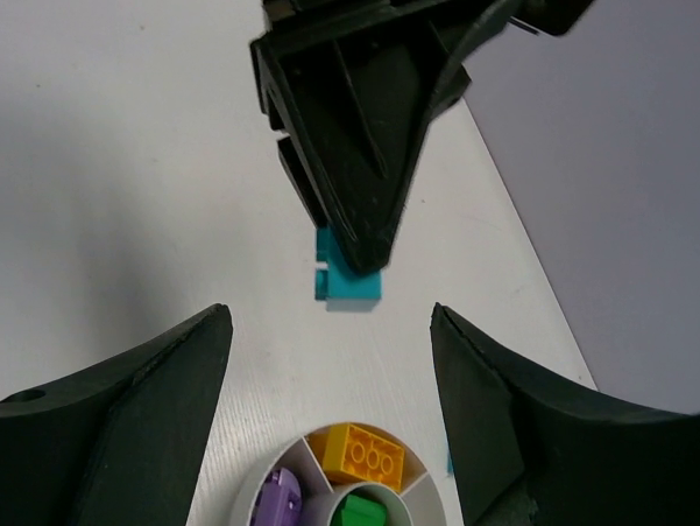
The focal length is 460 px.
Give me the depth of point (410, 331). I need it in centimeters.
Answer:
Looks like 51.1 cm.
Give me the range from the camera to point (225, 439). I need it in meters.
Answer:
0.383 m or so.
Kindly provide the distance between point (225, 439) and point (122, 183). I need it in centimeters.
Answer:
That's roughly 26.6 cm.
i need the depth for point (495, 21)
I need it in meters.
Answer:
0.172 m or so.
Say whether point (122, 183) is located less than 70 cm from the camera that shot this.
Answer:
Yes
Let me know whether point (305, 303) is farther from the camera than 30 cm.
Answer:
Yes
